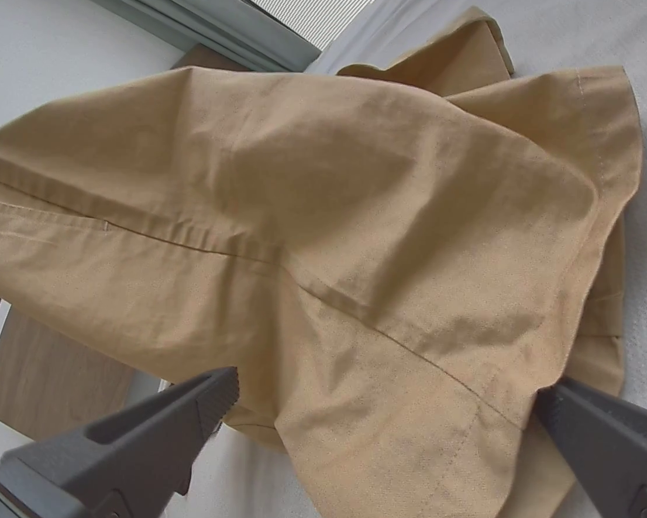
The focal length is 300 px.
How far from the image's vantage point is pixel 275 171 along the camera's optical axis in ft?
0.495

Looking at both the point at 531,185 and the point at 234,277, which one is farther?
the point at 234,277

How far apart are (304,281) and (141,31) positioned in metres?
1.604

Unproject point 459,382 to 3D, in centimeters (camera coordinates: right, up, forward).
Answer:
(4.5, -4.4, 9.6)

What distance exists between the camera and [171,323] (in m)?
0.167

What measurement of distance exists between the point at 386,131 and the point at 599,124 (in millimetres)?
84

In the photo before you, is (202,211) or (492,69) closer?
(492,69)

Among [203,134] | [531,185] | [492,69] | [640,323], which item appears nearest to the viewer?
[640,323]

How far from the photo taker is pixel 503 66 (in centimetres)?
12.1

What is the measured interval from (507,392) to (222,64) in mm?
1474

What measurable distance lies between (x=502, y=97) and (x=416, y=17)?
0.356 m

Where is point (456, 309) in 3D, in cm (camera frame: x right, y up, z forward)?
(4.8, -2.0, 10.5)

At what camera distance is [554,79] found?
0.080 metres

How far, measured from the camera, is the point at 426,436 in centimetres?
9.3

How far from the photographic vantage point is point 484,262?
104mm

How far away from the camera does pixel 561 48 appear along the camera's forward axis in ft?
0.369

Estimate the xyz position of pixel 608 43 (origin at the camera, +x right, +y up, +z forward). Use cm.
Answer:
(13.9, 10.5, 8.5)

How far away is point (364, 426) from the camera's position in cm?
11.9

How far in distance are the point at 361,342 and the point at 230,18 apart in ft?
4.395

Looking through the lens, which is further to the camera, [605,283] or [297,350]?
[297,350]

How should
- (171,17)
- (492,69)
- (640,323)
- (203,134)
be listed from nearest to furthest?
(640,323)
(492,69)
(203,134)
(171,17)

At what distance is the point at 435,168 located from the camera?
10.9 cm

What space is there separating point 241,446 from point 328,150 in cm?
28.5
